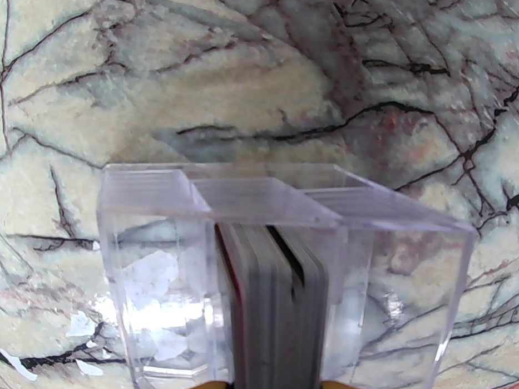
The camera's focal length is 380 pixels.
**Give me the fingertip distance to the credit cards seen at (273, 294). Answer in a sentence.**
The gap from the gripper tips to the credit cards seen at (273, 294) is around 3.1 centimetres.

